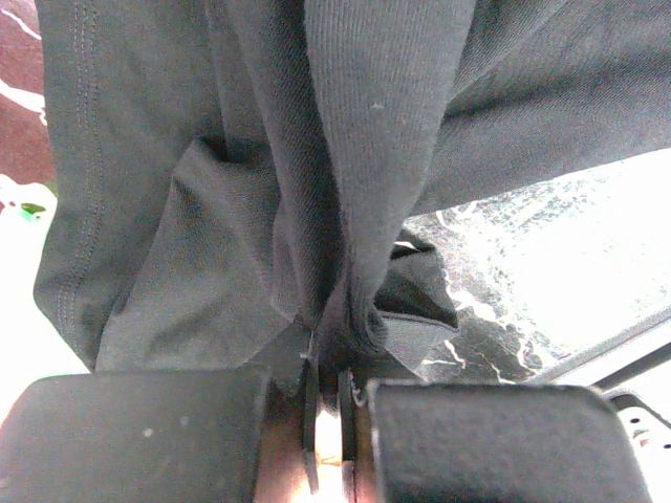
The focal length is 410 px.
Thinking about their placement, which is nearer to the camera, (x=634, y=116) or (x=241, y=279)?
(x=634, y=116)

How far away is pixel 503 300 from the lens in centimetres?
22.3

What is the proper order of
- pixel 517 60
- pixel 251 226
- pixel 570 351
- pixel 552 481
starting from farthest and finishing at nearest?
1. pixel 570 351
2. pixel 251 226
3. pixel 517 60
4. pixel 552 481

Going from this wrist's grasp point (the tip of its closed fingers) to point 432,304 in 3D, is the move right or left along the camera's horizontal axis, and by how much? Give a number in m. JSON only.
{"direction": "right", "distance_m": 0.051}

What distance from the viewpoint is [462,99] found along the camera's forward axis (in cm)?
16.5

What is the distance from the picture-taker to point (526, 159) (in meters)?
0.174

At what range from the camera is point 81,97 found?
0.580 feet

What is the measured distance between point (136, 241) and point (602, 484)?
22.1cm

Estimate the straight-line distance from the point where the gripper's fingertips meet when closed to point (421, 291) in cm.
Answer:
7.5

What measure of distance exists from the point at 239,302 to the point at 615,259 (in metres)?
0.196

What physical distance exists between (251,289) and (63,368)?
16.7 cm

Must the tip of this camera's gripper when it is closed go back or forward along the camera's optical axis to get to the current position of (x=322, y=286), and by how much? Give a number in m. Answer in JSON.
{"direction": "back", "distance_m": 0.021}

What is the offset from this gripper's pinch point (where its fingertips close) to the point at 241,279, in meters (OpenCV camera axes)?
(-0.047, -0.007, 0.062)

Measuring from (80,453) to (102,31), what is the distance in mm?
185

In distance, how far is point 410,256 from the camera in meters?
0.204

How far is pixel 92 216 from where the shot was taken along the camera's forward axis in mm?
202

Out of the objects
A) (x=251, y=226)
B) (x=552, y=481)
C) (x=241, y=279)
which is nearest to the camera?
(x=552, y=481)

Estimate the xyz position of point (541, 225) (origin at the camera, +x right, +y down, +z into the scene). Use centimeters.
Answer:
(9.9, -1.4, 19.6)

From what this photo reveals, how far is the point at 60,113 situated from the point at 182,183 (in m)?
0.061

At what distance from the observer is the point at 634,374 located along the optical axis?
248mm

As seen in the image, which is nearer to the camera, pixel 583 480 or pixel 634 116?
pixel 583 480

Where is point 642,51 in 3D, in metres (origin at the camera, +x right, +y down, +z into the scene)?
(0.112, -0.075, 0.148)

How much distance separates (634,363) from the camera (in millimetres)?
244

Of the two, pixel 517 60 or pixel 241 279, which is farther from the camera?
pixel 241 279

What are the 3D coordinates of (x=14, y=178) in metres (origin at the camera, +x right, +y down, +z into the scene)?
(-0.162, -0.038, 0.203)

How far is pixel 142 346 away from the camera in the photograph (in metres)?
0.225

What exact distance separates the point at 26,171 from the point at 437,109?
19.9 cm
